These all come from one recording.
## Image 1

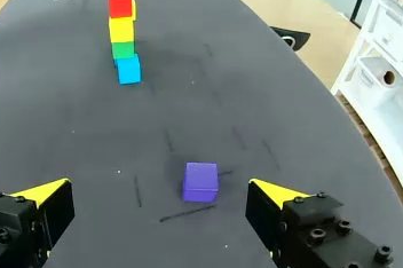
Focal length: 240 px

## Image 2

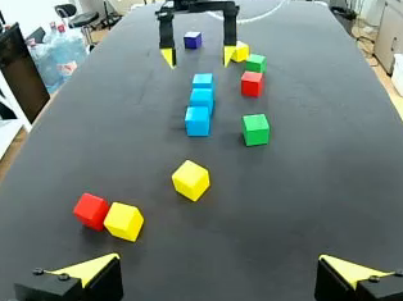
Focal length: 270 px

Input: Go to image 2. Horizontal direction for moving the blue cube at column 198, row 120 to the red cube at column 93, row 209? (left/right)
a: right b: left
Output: b
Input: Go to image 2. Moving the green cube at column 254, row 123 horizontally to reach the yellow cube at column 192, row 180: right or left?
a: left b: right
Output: a
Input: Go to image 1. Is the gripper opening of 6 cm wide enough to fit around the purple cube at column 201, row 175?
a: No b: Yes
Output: b
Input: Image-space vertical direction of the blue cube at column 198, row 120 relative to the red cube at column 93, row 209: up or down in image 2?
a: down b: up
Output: b
